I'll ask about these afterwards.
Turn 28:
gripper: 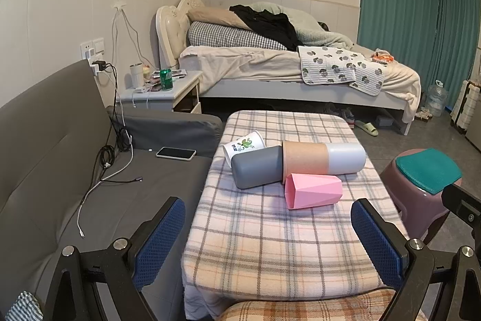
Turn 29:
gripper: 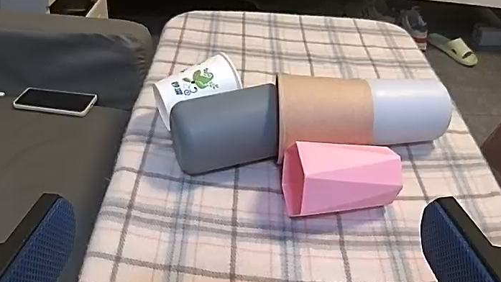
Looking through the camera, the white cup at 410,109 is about 43 centimetres away.
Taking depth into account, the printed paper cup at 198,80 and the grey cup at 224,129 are 7 centimetres apart.
